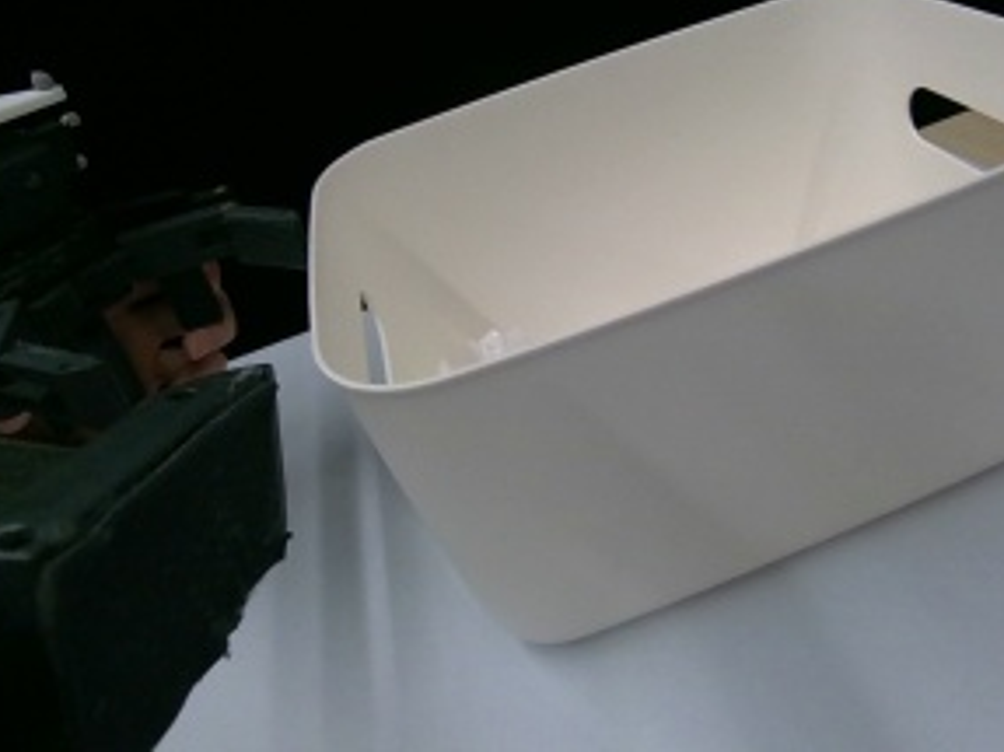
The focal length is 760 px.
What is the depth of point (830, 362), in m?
0.225
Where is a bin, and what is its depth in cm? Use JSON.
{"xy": [746, 316], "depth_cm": 20.4}
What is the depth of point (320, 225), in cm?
28.5
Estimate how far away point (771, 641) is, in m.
0.270
